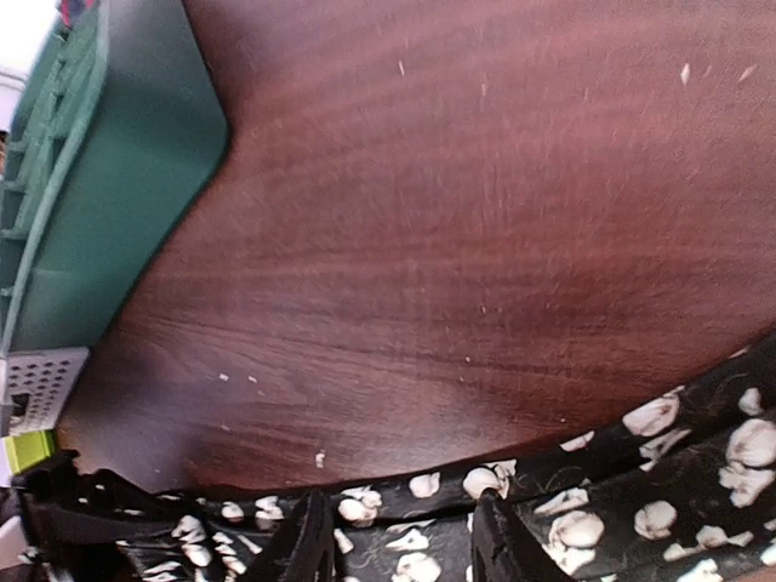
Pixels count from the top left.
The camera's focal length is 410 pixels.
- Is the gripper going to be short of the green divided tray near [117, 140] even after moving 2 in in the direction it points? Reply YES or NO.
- YES
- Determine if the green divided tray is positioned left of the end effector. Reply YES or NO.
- YES
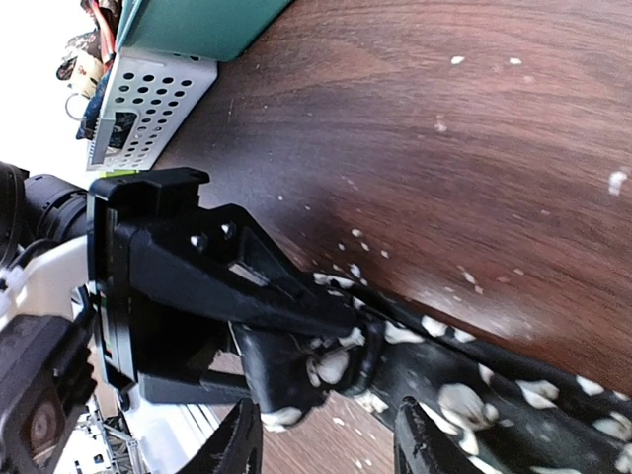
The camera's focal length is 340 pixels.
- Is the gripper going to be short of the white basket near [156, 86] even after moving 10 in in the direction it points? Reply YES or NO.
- NO
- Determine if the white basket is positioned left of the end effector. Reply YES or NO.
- YES
